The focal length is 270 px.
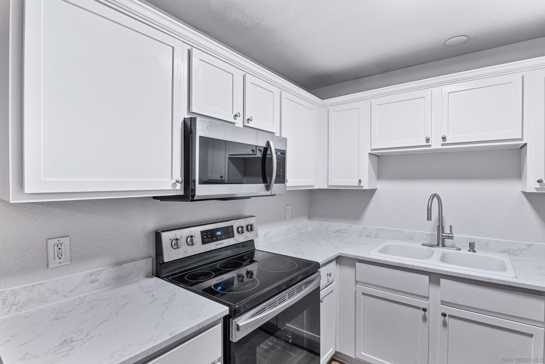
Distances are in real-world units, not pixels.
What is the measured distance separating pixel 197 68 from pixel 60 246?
105 centimetres

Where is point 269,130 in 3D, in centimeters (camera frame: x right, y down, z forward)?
(-2, -36, 188)

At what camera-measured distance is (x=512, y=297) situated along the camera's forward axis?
1.50 meters

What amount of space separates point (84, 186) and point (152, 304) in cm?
58

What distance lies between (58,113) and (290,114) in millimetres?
1494

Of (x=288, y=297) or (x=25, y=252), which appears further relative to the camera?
(x=288, y=297)

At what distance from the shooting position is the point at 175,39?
1.31 meters

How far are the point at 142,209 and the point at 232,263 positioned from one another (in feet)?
2.16

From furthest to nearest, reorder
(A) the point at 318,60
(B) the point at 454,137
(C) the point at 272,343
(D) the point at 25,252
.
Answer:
(A) the point at 318,60 → (B) the point at 454,137 → (C) the point at 272,343 → (D) the point at 25,252

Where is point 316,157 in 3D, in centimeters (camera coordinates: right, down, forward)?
(40, -22, 246)

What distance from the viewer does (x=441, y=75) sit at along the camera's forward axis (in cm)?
225

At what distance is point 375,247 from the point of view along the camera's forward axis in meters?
2.21

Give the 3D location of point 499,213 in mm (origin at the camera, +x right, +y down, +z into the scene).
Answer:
(1677, 230, 2020)

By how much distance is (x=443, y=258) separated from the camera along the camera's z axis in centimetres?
207

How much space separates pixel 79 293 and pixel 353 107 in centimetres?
224

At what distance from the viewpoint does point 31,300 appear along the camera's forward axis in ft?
3.75

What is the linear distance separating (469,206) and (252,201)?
170 cm

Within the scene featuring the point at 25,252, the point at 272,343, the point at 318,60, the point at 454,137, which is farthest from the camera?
the point at 318,60

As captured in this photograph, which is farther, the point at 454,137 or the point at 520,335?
the point at 454,137

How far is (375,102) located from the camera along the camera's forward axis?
224cm

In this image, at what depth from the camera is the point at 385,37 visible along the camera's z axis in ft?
6.22
